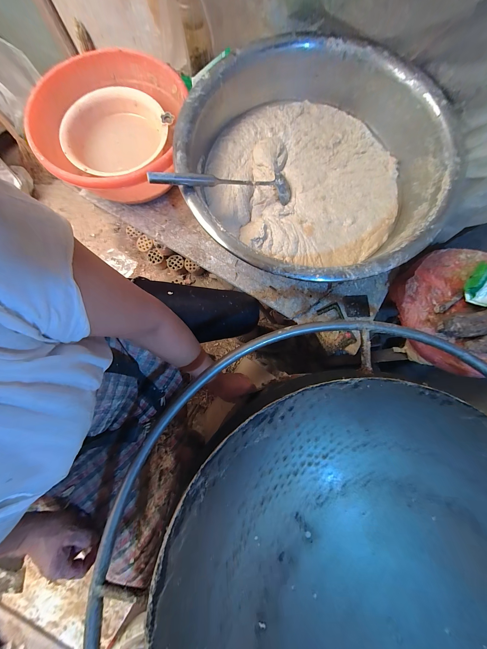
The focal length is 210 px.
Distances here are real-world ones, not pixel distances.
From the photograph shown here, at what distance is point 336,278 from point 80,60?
36.12 inches

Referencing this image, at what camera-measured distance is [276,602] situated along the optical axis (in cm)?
27.6

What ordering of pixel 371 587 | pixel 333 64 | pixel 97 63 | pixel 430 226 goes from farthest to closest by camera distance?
pixel 97 63, pixel 333 64, pixel 430 226, pixel 371 587

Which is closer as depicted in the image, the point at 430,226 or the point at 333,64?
the point at 430,226

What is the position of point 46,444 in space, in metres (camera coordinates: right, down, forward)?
(-0.182, 0.111, 0.191)

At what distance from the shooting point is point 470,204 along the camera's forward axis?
17.97 inches

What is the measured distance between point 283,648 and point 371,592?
133 millimetres

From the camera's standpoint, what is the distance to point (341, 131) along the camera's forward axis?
553 millimetres

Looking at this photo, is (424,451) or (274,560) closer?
(274,560)

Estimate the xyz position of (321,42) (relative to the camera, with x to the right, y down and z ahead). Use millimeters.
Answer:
(180, -653, 478)

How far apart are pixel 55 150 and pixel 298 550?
1.381 metres

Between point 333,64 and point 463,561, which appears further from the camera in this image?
point 333,64

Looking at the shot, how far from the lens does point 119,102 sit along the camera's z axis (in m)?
0.580

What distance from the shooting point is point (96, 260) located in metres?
0.227

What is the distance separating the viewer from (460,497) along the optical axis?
30.7 centimetres

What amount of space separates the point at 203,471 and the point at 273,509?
0.114 meters

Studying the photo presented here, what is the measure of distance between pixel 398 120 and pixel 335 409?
2.340 ft

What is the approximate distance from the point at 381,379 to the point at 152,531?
1.673 ft

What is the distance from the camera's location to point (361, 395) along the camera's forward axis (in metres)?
0.326

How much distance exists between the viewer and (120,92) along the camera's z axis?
570 millimetres

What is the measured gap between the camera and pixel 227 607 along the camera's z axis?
276 millimetres

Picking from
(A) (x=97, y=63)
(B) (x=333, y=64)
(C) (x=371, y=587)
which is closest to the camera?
(C) (x=371, y=587)

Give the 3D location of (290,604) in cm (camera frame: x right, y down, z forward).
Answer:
(6.3, 37.3, 27.6)
